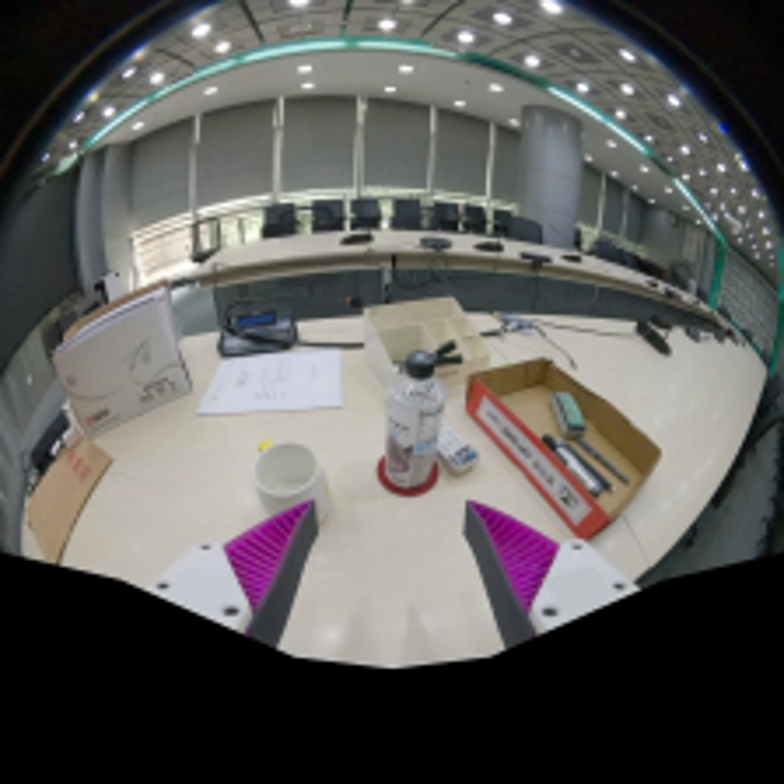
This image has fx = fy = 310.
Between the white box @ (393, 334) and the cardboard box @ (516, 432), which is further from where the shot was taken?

The more distant is the white box.

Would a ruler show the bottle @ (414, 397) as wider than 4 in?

No

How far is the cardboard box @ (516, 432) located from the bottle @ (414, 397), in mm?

About 207 mm apart.

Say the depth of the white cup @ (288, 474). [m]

Somewhere near 0.38 m.

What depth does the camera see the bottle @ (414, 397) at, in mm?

The bottle @ (414, 397) sits about 329 mm away.

